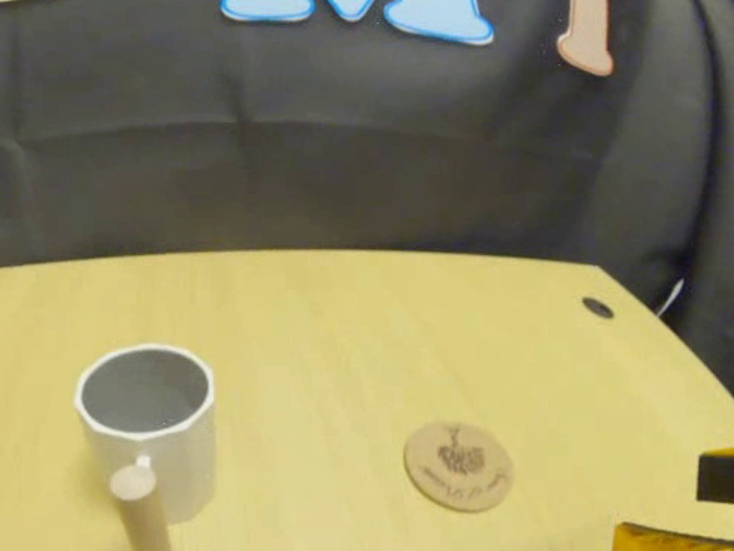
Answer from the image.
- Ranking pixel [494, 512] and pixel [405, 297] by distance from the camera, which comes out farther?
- Pixel [405, 297]
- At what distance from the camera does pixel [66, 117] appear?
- Approximately 0.542 m
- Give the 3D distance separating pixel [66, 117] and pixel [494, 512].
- Approximately 0.716 m
